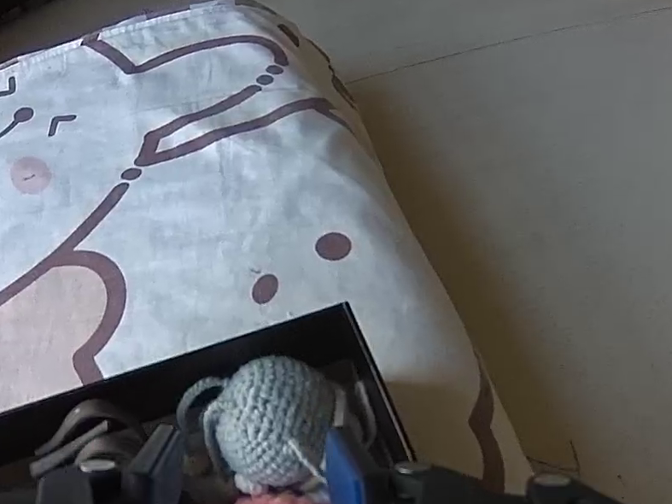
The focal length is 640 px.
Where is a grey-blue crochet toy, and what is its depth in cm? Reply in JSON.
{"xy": [270, 417], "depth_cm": 22.9}
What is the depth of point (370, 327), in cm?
32.5
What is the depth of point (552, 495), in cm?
8.2
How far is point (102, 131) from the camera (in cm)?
45.2
